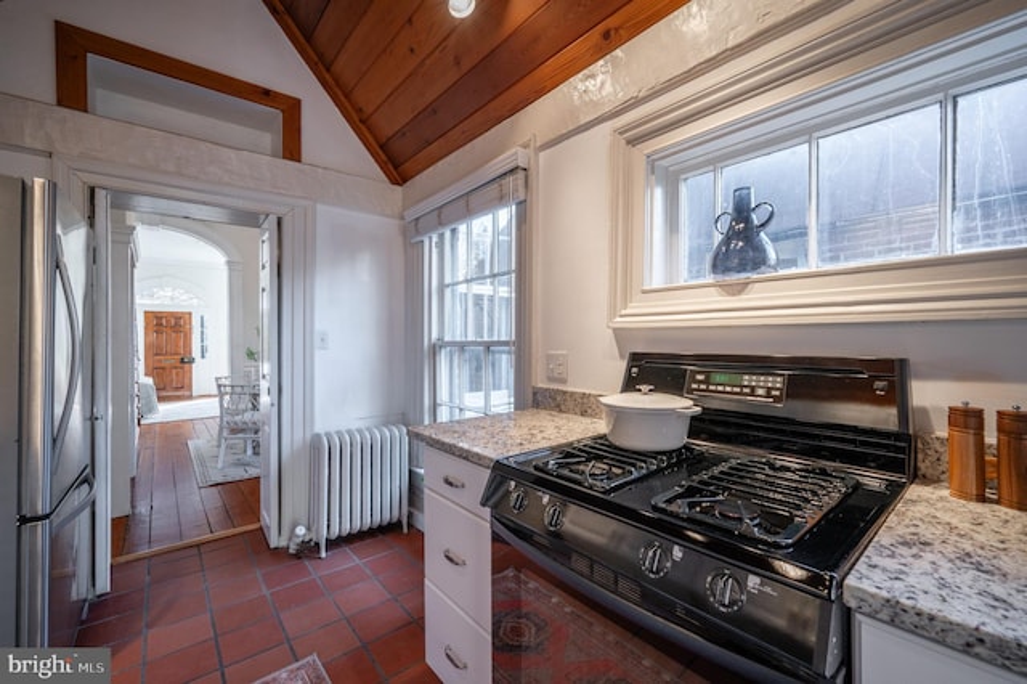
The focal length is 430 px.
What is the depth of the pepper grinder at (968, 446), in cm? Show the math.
Opposite edges: (966, 402), (965, 500)
Physical size ~ 18.6 cm
Size in the image = sqrt((966 - 965)**2 + (500 - 402)**2) = 98 px
Distance = focal length * physical size / size in the image = 430 * 18.6 / 98 = 81.6 cm
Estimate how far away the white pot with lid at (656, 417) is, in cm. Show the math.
Opposite edges: (603, 410), (702, 410)
Physical size ~ 25.4 cm
Size in the image = 702 - 603 = 99 px
Distance = focal length * physical size / size in the image = 430 * 25.4 / 99 = 110.3 cm
